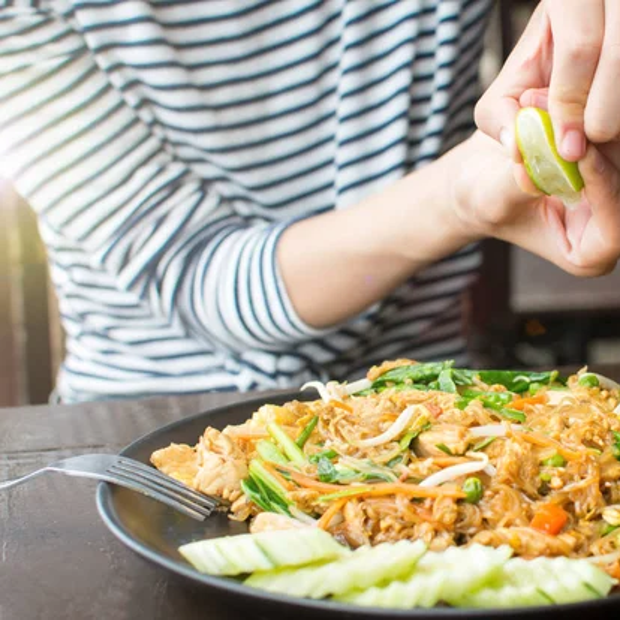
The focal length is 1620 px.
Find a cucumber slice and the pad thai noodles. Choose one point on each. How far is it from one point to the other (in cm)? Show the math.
Cucumber slice: pixel (343, 571), depth ≈ 55.3 cm
Pad thai noodles: pixel (475, 463), depth ≈ 62.9 cm
Difference in the image plane ≈ 5.5 cm
Depth difference = 62.9 - 55.3 = 7.6 cm
Total distance = √(difference in the image plane² + depth difference²) = √(5.5² + 7.6²) = 9.4 cm
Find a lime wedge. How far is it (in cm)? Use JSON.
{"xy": [545, 157], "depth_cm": 67.0}
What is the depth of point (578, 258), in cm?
76.4
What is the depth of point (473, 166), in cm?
80.4
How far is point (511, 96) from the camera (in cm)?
69.2
